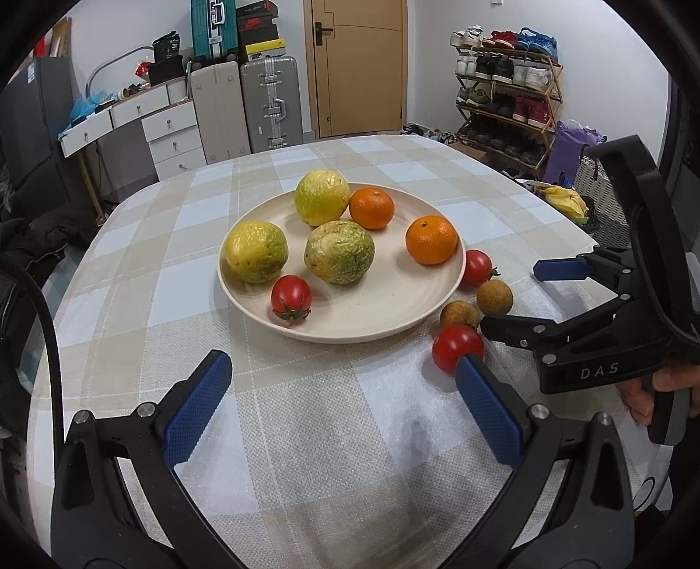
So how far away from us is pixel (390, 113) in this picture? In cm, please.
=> It's roughly 249.9 cm from the lens.
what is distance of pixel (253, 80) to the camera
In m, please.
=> I'd say 1.425 m.
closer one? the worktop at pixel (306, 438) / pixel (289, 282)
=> Going with the worktop at pixel (306, 438).
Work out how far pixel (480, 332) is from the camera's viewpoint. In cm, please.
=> Looks like 19.4 cm.
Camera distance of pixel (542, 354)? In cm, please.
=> Around 10.2 cm.
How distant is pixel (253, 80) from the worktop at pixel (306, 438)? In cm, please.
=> That's roughly 201.7 cm.
